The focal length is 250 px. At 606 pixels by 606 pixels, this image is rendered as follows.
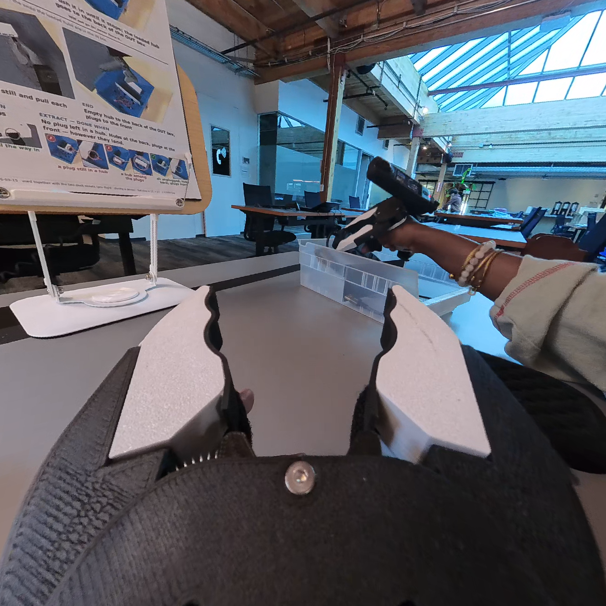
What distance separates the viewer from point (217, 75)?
4.446m

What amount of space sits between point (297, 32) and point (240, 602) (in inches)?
245.21

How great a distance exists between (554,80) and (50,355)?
8.143 m

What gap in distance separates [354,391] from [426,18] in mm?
4954

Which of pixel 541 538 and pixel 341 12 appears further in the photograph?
pixel 341 12

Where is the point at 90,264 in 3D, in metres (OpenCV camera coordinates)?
(-1.325, -0.241, 1.588)

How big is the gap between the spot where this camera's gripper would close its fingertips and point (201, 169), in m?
0.422

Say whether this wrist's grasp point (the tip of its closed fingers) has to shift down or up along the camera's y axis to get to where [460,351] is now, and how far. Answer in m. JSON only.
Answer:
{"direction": "down", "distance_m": 0.026}

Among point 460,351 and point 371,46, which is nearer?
point 460,351

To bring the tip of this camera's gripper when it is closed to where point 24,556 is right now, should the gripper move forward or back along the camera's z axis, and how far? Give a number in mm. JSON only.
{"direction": "back", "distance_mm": 100}

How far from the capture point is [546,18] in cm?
273.9

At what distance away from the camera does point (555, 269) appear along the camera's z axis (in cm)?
30.3

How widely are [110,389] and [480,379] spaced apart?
10.6cm

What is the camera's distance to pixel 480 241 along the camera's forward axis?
4.943 feet

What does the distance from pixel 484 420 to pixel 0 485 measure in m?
0.265

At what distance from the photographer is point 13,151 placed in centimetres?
28.2

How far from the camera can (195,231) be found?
4958 mm

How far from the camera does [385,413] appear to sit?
0.069 metres

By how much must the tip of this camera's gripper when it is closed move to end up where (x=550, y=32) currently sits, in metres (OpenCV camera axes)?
(3.957, -4.304, 3.914)

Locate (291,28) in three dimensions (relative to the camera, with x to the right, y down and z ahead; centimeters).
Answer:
(-16.0, -391.3, 362.5)

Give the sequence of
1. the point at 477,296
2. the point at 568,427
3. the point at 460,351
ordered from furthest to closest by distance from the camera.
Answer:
the point at 477,296
the point at 568,427
the point at 460,351

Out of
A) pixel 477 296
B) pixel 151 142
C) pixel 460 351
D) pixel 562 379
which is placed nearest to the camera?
pixel 460 351

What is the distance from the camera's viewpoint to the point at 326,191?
475.6 cm

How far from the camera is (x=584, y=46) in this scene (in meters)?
4.124

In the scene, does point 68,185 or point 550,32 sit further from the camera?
point 550,32

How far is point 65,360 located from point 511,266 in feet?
1.786

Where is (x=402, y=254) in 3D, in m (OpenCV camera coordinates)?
(0.193, -0.094, 0.495)
